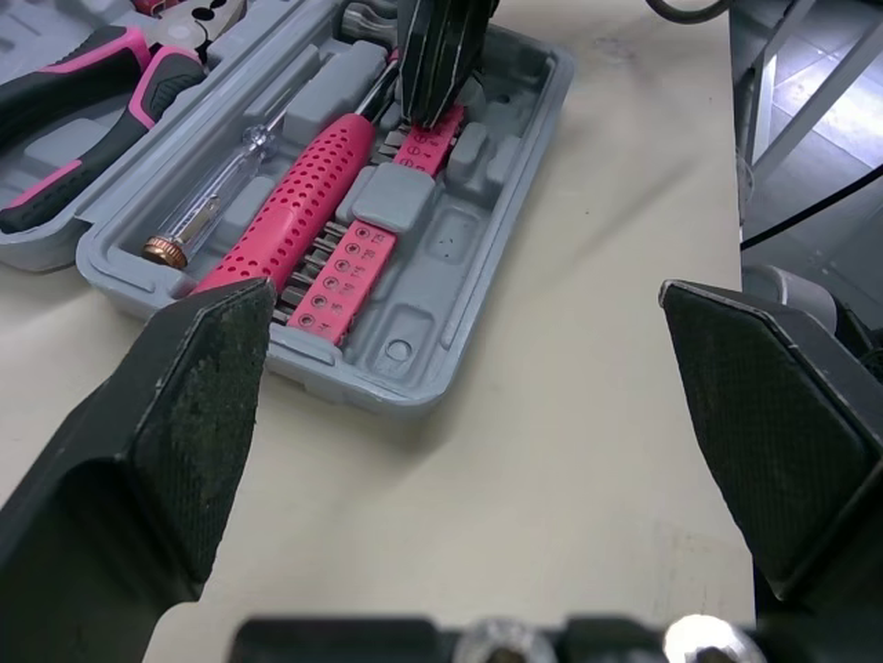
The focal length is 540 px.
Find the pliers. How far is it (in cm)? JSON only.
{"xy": [155, 62], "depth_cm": 20.4}
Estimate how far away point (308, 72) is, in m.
0.225
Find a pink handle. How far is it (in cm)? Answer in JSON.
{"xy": [308, 196], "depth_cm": 17.7}
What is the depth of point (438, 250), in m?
0.183
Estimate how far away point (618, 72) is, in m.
0.278
